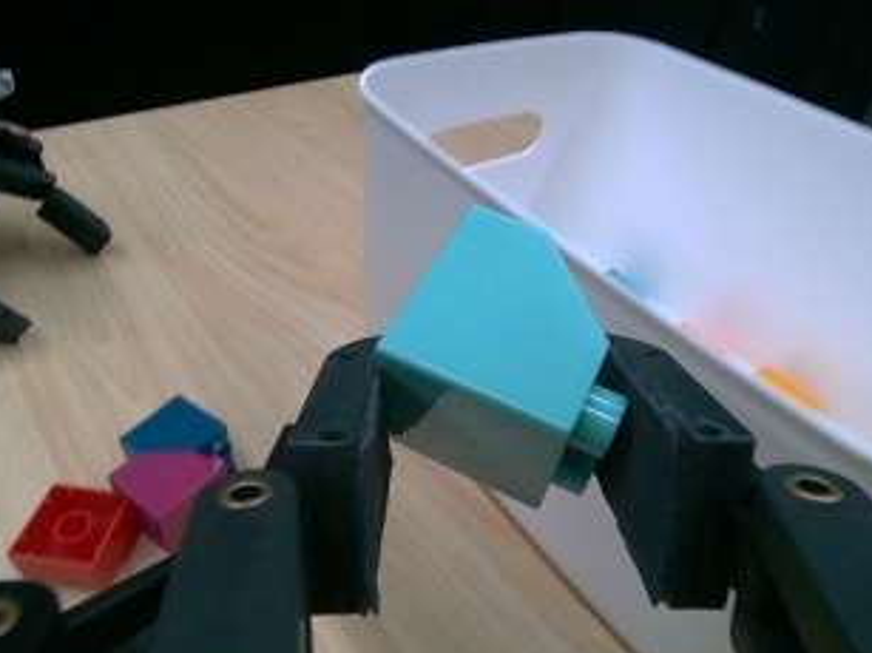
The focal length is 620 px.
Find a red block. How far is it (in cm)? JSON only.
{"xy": [72, 546], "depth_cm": 22.6}
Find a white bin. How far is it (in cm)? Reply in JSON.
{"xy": [782, 245], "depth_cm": 30.1}
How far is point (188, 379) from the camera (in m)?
0.316
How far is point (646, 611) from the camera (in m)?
0.209
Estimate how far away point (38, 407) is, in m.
0.294
